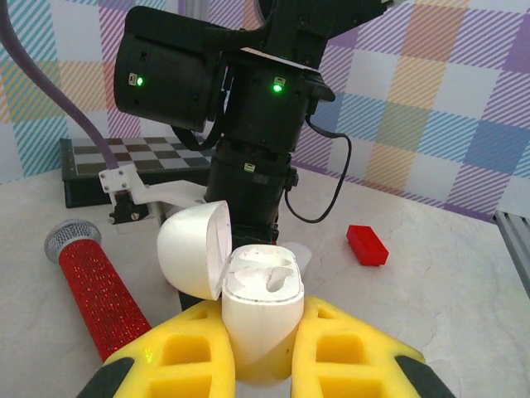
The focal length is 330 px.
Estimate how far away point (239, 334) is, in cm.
7.2
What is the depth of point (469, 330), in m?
0.332
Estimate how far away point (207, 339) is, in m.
0.068
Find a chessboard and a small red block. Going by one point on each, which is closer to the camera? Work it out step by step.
Chessboard: pixel (162, 159), depth ≈ 53.2 cm
Small red block: pixel (370, 252), depth ≈ 39.8 cm
Compare the depths: 39.8 < 53.2
Closer to the camera: small red block
